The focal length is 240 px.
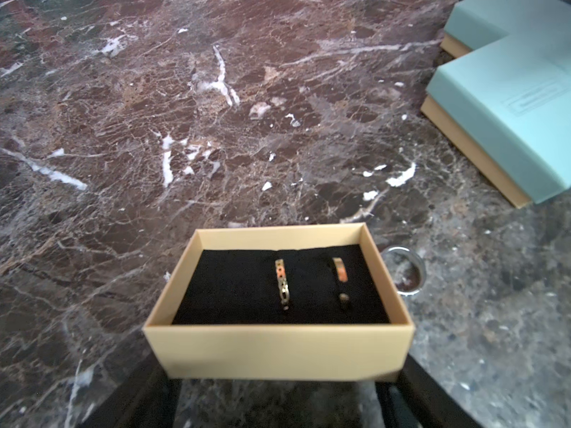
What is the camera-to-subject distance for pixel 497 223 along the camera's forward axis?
5.08 inches

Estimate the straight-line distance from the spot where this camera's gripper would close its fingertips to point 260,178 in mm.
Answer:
86

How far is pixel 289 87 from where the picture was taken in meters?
0.18

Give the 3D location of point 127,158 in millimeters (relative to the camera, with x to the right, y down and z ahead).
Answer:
(-107, -35, 157)

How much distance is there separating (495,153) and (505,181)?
0.051 ft

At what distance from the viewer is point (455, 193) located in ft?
0.45

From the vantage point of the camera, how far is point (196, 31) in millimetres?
210

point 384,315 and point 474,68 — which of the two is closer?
point 384,315

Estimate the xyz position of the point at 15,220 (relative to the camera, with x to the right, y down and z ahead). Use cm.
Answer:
(-16.8, 0.4, 14.3)

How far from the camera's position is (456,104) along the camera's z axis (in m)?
0.13

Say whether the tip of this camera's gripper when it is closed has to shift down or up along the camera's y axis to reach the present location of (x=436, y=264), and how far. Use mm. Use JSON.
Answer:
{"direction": "up", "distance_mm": 25}

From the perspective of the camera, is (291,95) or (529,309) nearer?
(529,309)

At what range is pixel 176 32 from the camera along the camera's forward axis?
0.693 ft

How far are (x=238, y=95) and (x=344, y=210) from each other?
11.3 centimetres

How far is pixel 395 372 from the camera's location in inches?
3.02

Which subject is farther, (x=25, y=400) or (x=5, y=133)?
(x=5, y=133)

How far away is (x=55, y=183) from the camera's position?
0.499 ft

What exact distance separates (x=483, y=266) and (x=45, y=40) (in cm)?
38.7

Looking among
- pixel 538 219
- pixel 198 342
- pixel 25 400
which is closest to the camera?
pixel 198 342

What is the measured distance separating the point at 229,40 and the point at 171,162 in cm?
12.1

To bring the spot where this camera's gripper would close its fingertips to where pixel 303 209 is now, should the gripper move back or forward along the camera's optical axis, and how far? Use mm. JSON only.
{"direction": "forward", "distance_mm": 40}

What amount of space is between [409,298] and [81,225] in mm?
184

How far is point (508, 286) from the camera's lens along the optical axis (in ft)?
0.39

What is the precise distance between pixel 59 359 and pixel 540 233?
0.795 ft

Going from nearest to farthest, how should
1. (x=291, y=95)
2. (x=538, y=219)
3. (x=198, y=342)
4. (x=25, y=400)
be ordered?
1. (x=198, y=342)
2. (x=25, y=400)
3. (x=538, y=219)
4. (x=291, y=95)

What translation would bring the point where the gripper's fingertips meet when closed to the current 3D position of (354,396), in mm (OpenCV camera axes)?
(32, 23, 6)

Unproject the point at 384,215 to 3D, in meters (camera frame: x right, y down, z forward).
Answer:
(0.054, 0.001, 0.134)
